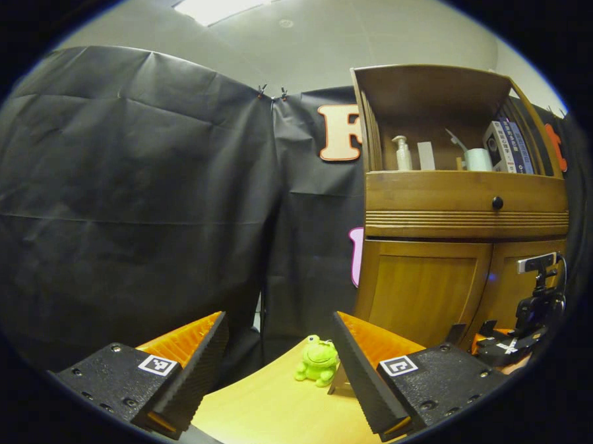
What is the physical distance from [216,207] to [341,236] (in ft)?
1.678

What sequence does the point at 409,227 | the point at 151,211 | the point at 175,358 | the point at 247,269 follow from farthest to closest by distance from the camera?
1. the point at 247,269
2. the point at 151,211
3. the point at 409,227
4. the point at 175,358

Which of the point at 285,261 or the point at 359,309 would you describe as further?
the point at 285,261

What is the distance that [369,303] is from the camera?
39.8 cm

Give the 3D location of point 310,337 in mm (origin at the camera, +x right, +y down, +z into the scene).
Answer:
(55, 450, 625)

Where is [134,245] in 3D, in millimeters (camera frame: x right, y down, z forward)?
(-410, 71, 419)

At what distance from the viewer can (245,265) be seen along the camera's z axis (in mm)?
703

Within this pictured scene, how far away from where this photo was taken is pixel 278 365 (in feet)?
2.173

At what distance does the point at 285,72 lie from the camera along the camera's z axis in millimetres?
1100

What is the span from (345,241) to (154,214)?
70.6cm

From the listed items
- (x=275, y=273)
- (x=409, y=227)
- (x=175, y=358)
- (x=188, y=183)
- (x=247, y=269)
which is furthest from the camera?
(x=275, y=273)

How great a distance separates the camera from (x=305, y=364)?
0.554 m

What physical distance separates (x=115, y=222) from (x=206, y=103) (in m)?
0.548

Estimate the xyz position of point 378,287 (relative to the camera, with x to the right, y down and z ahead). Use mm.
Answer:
(171, 152, 392)

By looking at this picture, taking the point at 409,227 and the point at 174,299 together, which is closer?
the point at 409,227

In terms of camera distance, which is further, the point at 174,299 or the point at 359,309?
the point at 174,299

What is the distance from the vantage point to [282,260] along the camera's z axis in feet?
2.823

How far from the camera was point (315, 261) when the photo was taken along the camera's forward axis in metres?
0.877

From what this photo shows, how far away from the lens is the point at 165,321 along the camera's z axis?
462 mm

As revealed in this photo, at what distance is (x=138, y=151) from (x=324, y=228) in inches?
29.57

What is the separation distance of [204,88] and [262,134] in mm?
357

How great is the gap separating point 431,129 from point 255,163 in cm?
74.0

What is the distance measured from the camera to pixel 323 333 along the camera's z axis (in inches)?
33.92
